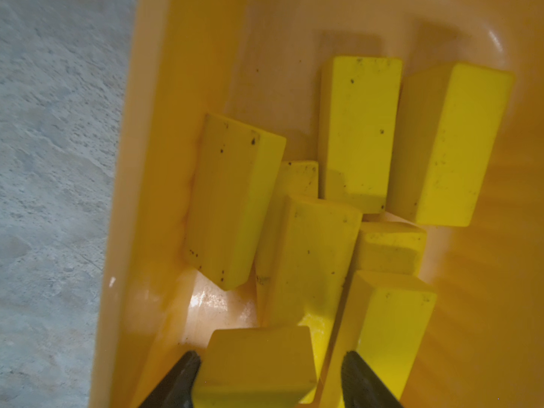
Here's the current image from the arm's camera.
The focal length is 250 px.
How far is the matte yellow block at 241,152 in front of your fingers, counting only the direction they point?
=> 1.1 inches.
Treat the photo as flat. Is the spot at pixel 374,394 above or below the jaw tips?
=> Below.
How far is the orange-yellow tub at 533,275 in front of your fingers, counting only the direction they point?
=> 0.8 inches.
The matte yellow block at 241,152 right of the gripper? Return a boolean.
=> False
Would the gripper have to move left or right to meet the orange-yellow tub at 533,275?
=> Right.
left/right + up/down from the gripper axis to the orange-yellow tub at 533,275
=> Right by 4.3 inches / up by 0.8 inches.
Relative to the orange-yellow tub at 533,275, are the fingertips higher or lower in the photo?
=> Lower.
